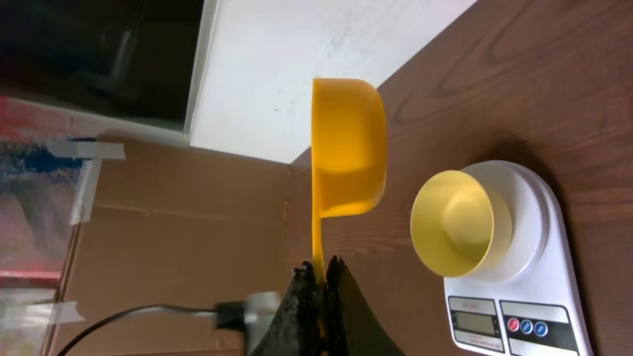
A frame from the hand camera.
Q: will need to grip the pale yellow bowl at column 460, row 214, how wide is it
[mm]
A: 116
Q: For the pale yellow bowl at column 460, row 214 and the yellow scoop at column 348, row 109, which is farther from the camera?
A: pale yellow bowl
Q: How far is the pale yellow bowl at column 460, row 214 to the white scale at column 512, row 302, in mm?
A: 107
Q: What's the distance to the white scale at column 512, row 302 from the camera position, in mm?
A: 337
